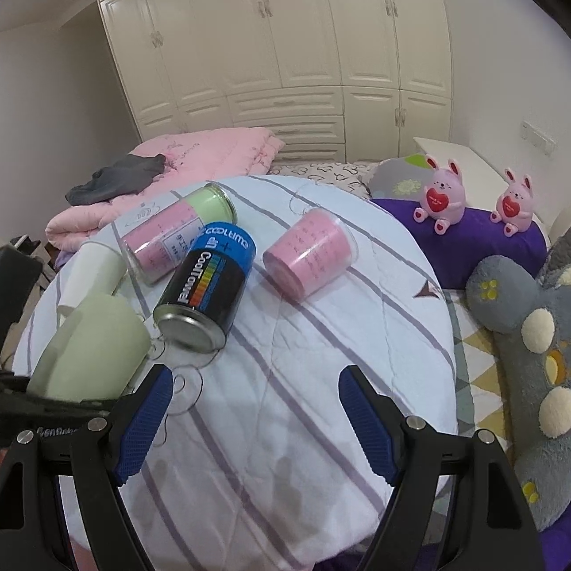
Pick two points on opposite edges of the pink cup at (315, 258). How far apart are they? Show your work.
Real size ~ 5.9 cm
Opposite edges: (288, 230), (333, 278)
Size in pixels = sqrt((333 - 288)**2 + (278 - 230)**2) = 66 px
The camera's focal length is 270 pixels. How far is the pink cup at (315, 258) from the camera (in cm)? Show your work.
Distance from the camera = focal length * real size / size in pixels = 270 * 5.9 / 66 = 24.1 cm
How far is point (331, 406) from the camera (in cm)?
18.0
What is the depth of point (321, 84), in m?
1.335
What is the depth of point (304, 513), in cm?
13.3
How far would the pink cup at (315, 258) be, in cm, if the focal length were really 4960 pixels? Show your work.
Distance from the camera = focal length * real size / size in pixels = 4960 * 5.9 / 66 = 443.4 cm
